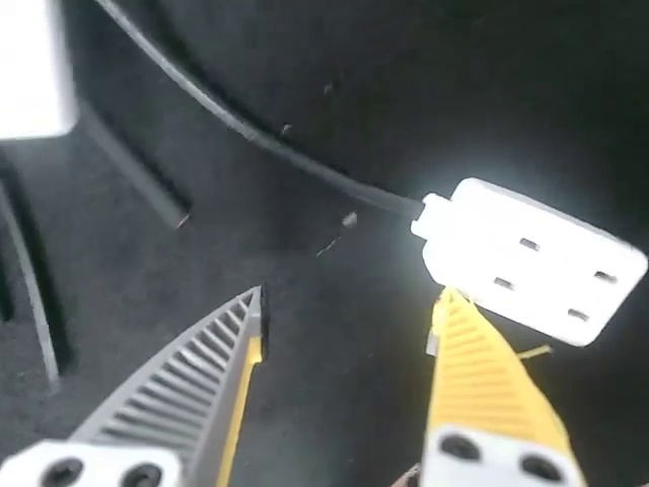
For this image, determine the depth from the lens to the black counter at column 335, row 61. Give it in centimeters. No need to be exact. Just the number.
12

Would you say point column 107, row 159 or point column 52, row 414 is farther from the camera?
point column 52, row 414

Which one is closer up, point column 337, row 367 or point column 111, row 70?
point column 111, row 70

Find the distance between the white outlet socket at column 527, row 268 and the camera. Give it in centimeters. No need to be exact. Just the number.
13

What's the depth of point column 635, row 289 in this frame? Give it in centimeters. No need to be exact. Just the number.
14

